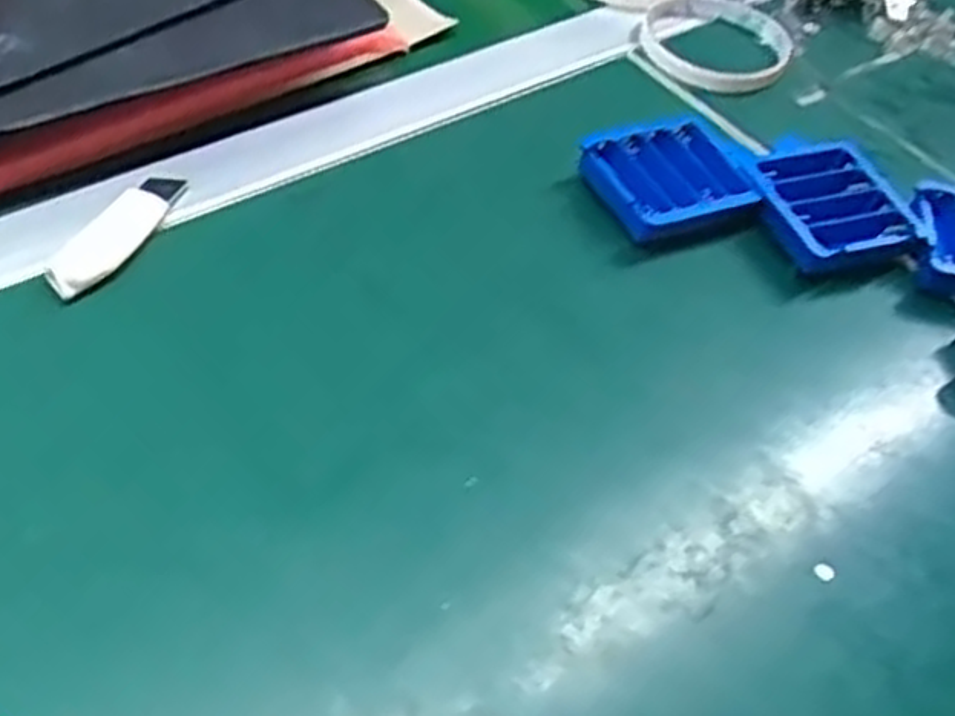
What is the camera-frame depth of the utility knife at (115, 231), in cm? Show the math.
Edge pixels: (53, 291), (182, 179)
Actual size across the view ~ 7.7 cm
Size in the image = sqrt((182 - 53)**2 + (291 - 179)**2) = 171 px
Focal length ~ 1070 px
Depth = focal length * actual size / size in the image = 1070 * 7.7 / 171 = 48.2 cm
